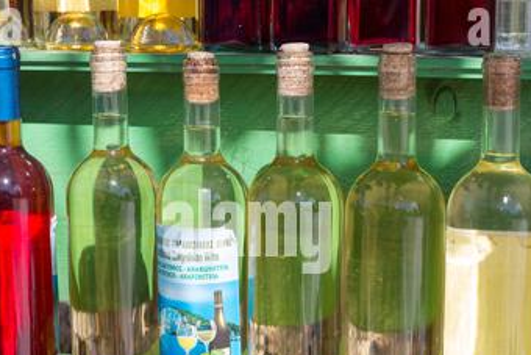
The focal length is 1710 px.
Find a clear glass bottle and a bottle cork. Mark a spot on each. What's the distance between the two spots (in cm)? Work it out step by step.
Clear glass bottle: at (392, 282), depth: about 127.9 cm
Bottle cork: at (397, 72), depth: about 124.6 cm
Gap across the image: about 15.3 cm
Depth gap = 127.9 - 124.6 = 3.3 cm
Distance = sqrt(gap across the image^2 + depth gap^2) = sqrt(15.3^2 + 3.3^2) = 15.7 cm
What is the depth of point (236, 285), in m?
1.299
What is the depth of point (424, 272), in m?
1.278
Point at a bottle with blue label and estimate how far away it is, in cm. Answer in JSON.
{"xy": [200, 271], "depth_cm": 128.5}
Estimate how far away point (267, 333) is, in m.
1.309
